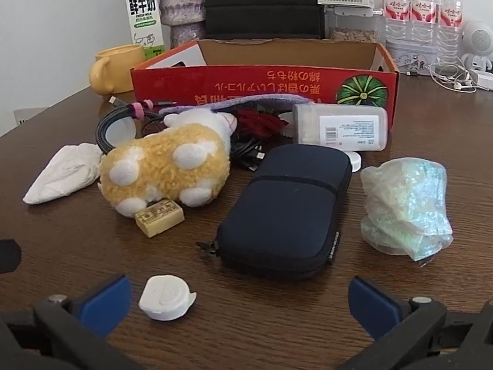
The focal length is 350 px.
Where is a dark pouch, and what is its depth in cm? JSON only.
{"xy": [279, 230], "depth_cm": 20.9}
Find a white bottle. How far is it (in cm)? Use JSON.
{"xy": [424, 4], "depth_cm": 60.6}
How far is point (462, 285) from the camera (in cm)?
18.7
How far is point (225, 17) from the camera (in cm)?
71.5
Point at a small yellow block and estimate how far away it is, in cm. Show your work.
Pixel: (163, 215)
Edges: (139, 227), (180, 207)
Span in pixels = √((180 - 139)² + (227 - 207)²) = 46 px
Physical span ≈ 3.4 cm
Distance from the camera = focal length × physical span / span in pixels = 350 × 3.4 / 46 = 25.9 cm
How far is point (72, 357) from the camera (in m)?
0.06
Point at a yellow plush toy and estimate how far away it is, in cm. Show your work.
Pixel: (182, 164)
Edges: (100, 173), (229, 152)
Span in pixels = √((229 - 100)² + (173 - 152)²) = 131 px
Physical span ≈ 10.1 cm
Distance from the camera = focal length × physical span / span in pixels = 350 × 10.1 / 131 = 27.0 cm
